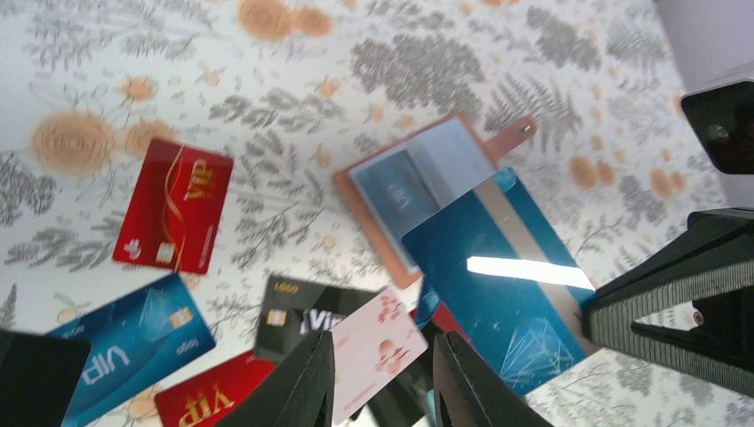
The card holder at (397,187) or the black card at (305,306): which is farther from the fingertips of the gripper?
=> the card holder
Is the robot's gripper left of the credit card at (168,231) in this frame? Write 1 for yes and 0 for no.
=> 0
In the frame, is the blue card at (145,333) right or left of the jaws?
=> left
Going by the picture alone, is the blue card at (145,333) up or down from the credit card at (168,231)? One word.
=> down
